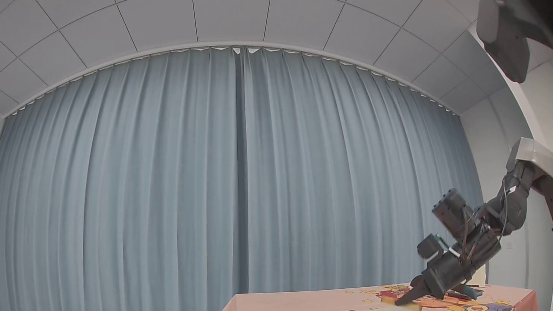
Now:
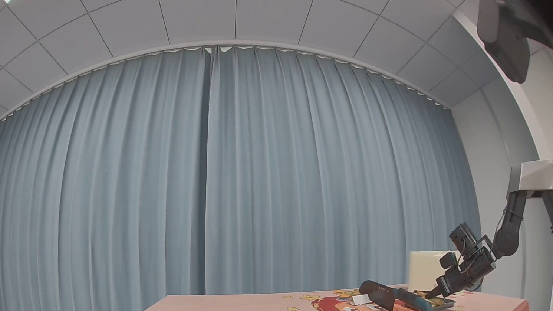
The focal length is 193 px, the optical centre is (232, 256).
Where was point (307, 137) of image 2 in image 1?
[337, 142]
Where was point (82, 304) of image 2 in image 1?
[111, 306]
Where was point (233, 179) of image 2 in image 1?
[272, 180]
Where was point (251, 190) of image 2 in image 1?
[288, 191]
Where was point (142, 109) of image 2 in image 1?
[173, 106]
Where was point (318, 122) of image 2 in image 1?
[346, 128]
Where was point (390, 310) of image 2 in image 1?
[440, 298]
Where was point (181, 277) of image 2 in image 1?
[221, 276]
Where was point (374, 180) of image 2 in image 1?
[396, 185]
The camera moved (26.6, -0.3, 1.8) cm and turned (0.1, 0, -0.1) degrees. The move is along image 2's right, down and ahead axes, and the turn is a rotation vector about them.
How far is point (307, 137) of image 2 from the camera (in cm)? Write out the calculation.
In image 1: (337, 142)
Lens distortion: too large to triangulate
Depth: about 124.9 cm
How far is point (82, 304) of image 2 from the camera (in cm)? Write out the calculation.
In image 1: (111, 306)
Lens distortion: too large to triangulate
Depth: about 124.6 cm
